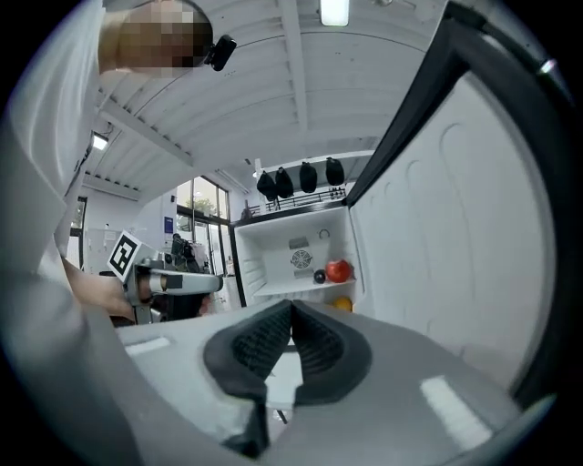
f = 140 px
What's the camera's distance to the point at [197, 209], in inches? 180.0 in
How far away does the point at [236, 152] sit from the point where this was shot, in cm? 195.9 cm
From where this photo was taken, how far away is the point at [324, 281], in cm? 45.6 cm
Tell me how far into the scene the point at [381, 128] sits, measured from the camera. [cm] 175.0 cm
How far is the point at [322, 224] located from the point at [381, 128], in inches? 97.8 in
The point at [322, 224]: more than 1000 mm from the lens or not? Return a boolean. false
